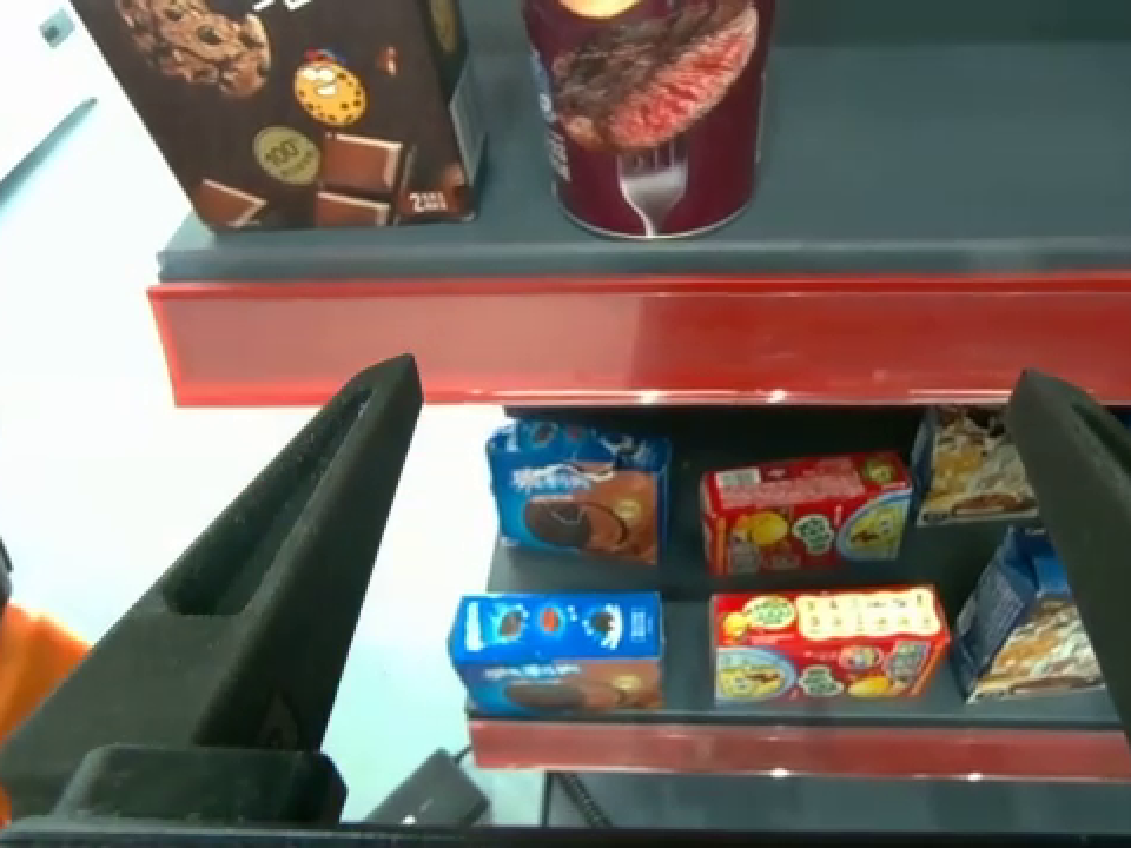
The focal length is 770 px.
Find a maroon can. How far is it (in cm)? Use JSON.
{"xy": [644, 62], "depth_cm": 19.7}
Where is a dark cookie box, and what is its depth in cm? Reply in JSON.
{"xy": [300, 95], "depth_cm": 21.2}
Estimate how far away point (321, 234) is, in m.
0.243
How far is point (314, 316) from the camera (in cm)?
23.6
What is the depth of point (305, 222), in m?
0.243
